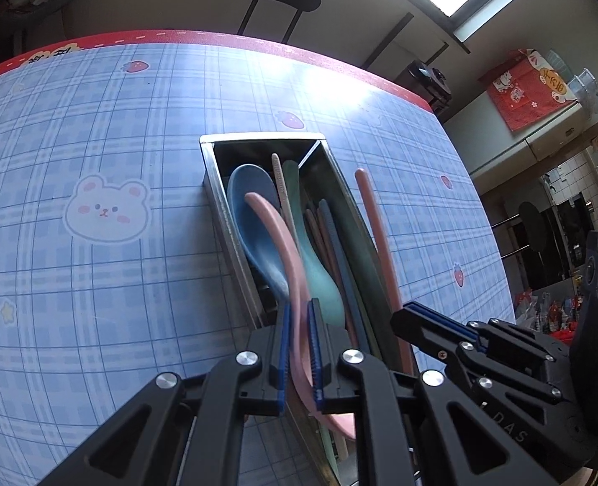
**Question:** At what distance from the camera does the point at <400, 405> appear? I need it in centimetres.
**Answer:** Its depth is about 6.6 cm.

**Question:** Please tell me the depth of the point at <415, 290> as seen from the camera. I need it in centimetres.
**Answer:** Somewhere near 23.8 cm.

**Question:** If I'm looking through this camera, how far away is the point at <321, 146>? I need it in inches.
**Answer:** 7.4 in.

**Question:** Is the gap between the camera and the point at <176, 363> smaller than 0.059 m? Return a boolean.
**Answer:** false

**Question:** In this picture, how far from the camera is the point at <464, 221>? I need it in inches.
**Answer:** I'd estimate 13.6 in.

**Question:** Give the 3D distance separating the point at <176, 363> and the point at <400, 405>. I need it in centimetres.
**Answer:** About 12.5 cm apart.

